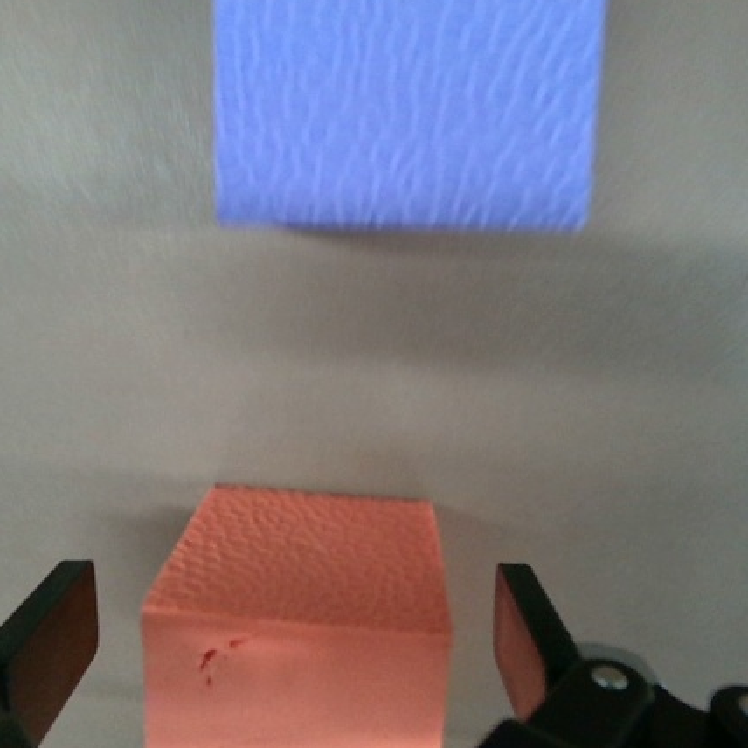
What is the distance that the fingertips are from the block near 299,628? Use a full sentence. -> The gap from the gripper tips to the block near 299,628 is around 4.7 centimeters.
